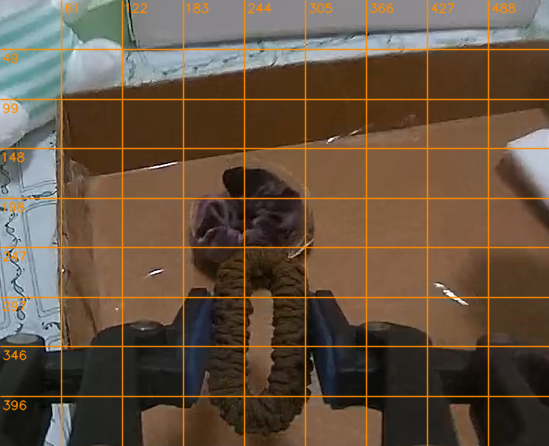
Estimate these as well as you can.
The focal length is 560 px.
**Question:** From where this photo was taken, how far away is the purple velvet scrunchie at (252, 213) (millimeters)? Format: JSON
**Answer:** {"answer_mm": 266}

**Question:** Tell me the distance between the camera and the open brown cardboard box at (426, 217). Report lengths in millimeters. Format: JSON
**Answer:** {"answer_mm": 310}

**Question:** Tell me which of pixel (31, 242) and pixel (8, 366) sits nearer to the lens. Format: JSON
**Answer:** {"answer": "pixel (8, 366)"}

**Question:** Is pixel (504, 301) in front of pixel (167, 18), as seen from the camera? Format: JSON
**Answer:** {"answer": true}

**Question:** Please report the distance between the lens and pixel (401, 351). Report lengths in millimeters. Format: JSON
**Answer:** {"answer_mm": 95}

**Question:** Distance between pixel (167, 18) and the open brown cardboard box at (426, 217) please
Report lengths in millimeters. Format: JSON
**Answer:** {"answer_mm": 229}

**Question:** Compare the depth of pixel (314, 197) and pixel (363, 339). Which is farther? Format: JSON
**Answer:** {"answer": "pixel (314, 197)"}

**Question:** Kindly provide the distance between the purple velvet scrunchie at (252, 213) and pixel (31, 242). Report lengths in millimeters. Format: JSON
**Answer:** {"answer_mm": 124}

